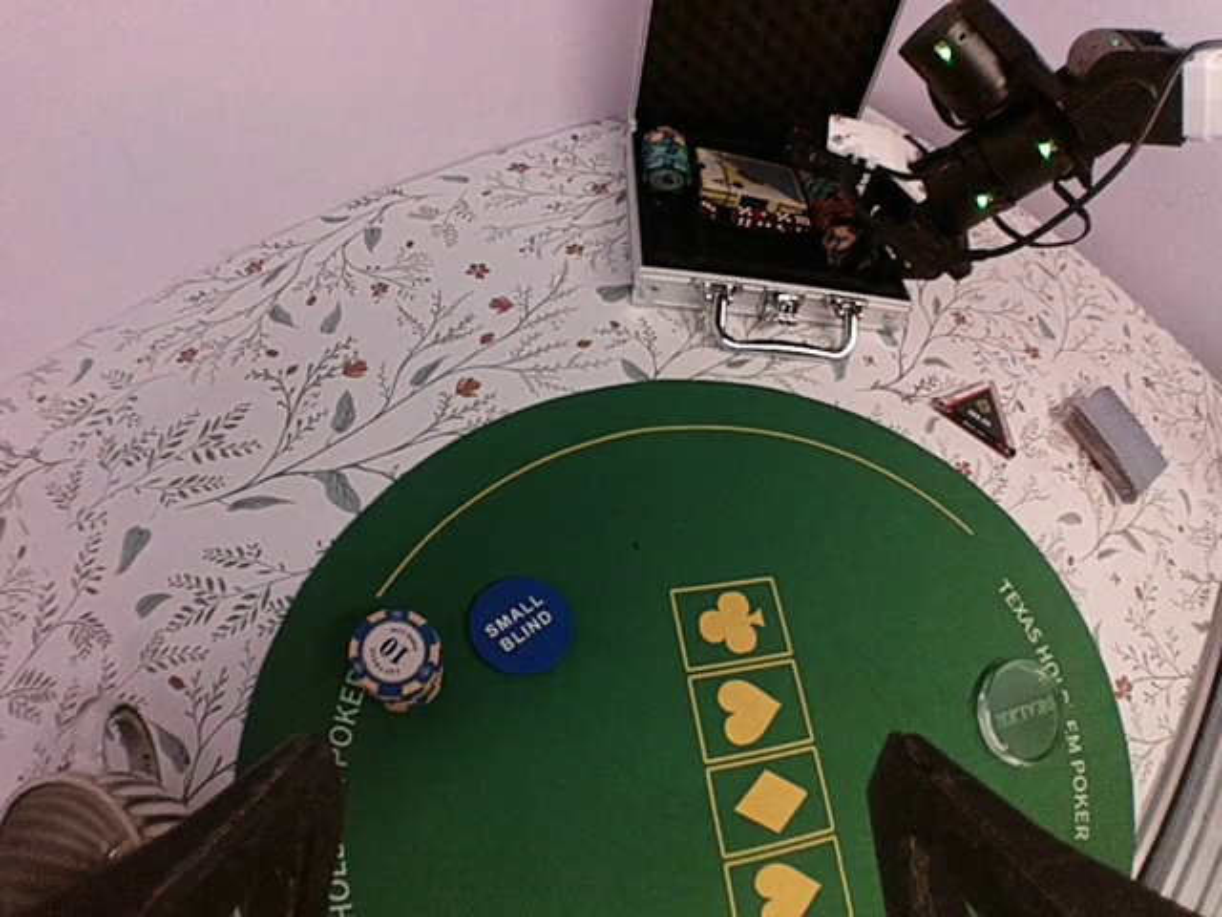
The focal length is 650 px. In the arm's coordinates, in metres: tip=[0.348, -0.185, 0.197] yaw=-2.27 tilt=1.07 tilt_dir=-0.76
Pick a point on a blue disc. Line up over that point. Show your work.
Blue disc: at (520, 616)
Where the gripper would land: (559, 828)
Offset right in the image ≈ -0.021 m
Offset up in the image ≈ 0.098 m
Image right, in the arm's axes = (cos(yaw), sin(yaw)) = (cos(-2.27), sin(-2.27)) = (-0.644, -0.765)
Image up, in the arm's axes = (-sin(yaw), cos(yaw)) = (0.765, -0.644)
Move = offset right × image right + offset up × image up = -0.021 × (-0.644, -0.765) + 0.098 × (0.765, -0.644) = (0.088, -0.047) m
Goal = tip + move = (0.348, -0.185) + (0.088, -0.047) = (0.436, -0.232) m
Length of the move = √(0.088² + (-0.047)²) = 0.100 m
Lined up before moving (within 0.02 m)? 0.100 ≥ 0.02, so no
